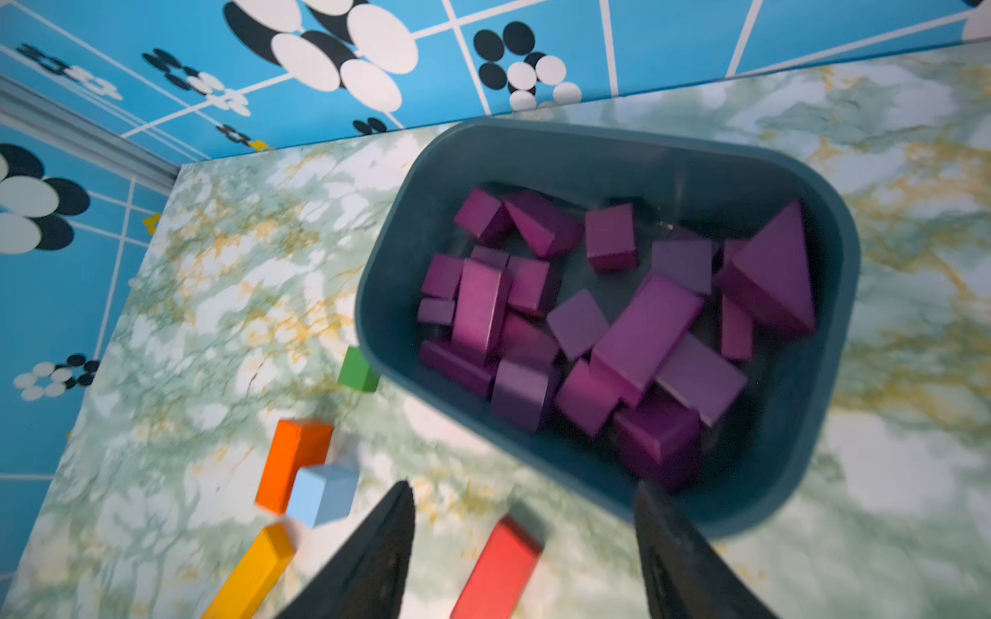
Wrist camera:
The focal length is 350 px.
If the purple bar at (703, 381) is the target, which direction of camera turn would correct the aim, left or right?
a. right
b. left
Answer:
a
If objects were handed over in order from the top of the image to the bottom, which of the purple brick at (576, 321) or the yellow bar at (242, 594) would be handed over first?
a. the yellow bar
b. the purple brick
Answer:
b
After mirroring the image top-to-bottom, which would appear higher, the yellow bar at (242, 594) or the purple bar at (703, 381)?
a. the purple bar
b. the yellow bar
Answer:
b
Sweeping your eyes across this photo in one direction, from which side, left or right, should you start so that the yellow bar at (242, 594) is seen before the purple brick at (576, 321)?
a. right
b. left
Answer:
b
Which way would a fan aimed from the yellow bar at (242, 594) at the purple brick at (576, 321) push the air, right or left as seen by the camera?
a. left
b. right
Answer:
b
